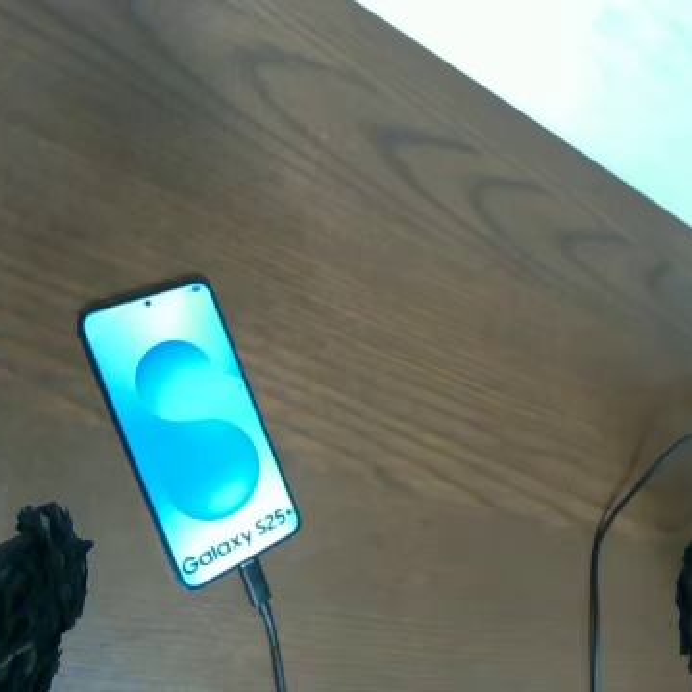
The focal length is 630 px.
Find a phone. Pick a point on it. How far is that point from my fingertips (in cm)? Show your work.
Where the fingertips would meet: at (375, 568), depth ~ 9.5 cm
Phone: at (166, 362), depth ~ 33.8 cm
Forward = object depth - fingertip depth = 33.8 - 9.5 = 24.3 cm
Right of the fingertips ~ -11.6 cm
Down from the fingertips ~ -2.5 cm
Total distance = sqrt(forward**2 + right**2 + down**2) = sqrt(24.3**2 + (-11.6)**2 + (-2.5)**2) = 27.0 cm
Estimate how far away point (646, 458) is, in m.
0.577
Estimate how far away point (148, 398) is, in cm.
33.0
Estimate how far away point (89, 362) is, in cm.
32.5
